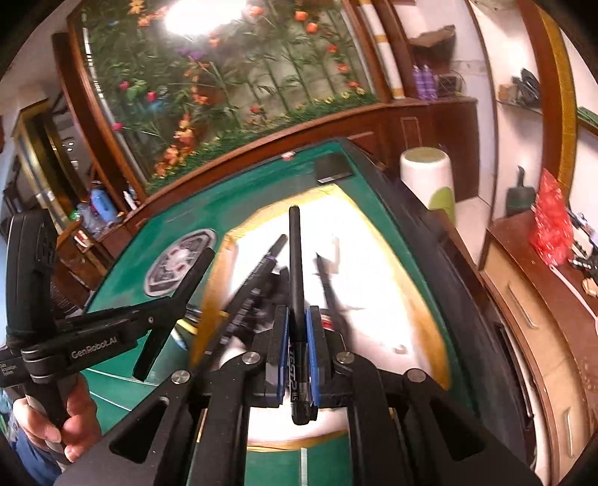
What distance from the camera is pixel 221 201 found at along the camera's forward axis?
0.59 meters

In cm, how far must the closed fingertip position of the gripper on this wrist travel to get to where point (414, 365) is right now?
9.9

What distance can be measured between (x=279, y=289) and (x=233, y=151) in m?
1.31

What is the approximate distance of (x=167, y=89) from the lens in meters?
1.02

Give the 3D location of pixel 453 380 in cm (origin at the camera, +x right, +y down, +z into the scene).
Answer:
(11.7, 9.6, 12.2)

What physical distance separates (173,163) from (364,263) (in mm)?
1571

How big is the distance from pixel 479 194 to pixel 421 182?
0.78m

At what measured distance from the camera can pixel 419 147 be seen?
115.6 cm

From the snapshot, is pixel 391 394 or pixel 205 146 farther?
pixel 205 146

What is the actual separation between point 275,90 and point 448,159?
41.61 inches

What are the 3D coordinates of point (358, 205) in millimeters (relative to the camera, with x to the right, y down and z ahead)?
(94, -72, 341)

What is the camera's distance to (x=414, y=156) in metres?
1.00

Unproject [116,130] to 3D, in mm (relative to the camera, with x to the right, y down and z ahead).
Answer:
(-1327, -893, 1114)

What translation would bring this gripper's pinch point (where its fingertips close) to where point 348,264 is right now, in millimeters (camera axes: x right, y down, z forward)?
(53, -23, 110)

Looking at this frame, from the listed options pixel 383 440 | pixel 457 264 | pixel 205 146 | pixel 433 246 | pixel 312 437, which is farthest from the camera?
pixel 205 146

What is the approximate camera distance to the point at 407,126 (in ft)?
3.65

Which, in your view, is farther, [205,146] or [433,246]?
[205,146]

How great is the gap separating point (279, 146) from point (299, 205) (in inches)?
42.75

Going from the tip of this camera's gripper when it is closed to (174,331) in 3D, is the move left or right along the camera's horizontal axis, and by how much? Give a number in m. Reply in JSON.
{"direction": "left", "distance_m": 0.168}

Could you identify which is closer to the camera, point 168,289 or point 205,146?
point 168,289

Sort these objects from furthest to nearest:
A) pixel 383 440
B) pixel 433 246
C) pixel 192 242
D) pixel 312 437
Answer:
pixel 192 242 > pixel 433 246 > pixel 312 437 > pixel 383 440

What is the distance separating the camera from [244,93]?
1133 millimetres

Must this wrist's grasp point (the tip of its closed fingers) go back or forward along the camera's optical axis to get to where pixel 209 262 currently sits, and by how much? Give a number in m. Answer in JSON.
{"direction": "forward", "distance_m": 0.090}

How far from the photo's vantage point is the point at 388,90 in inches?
41.99

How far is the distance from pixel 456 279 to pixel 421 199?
39.85 inches

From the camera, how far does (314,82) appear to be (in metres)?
1.12

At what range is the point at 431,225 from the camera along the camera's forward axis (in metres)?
0.25
